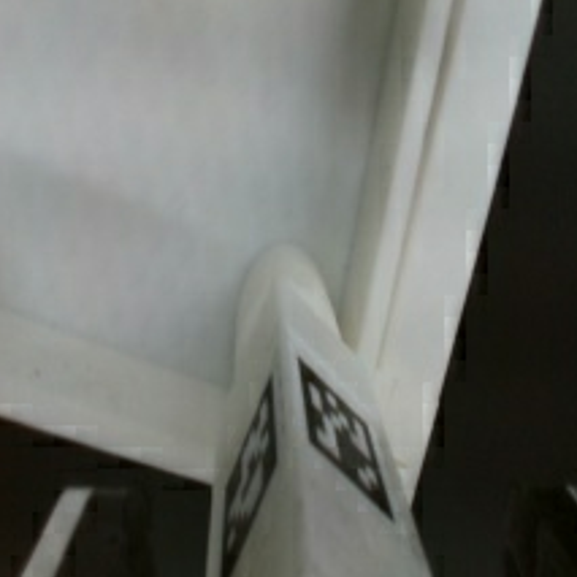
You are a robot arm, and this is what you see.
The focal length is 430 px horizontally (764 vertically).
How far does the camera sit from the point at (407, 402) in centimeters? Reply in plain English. Estimated at 13.1 cm.
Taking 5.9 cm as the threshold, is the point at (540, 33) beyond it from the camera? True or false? True
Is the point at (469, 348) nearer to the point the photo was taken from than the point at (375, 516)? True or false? False
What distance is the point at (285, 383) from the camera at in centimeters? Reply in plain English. Its depth is about 8.6 cm.
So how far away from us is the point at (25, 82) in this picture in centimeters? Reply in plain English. It's about 13.0 cm away.
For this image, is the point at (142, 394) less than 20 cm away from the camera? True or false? True
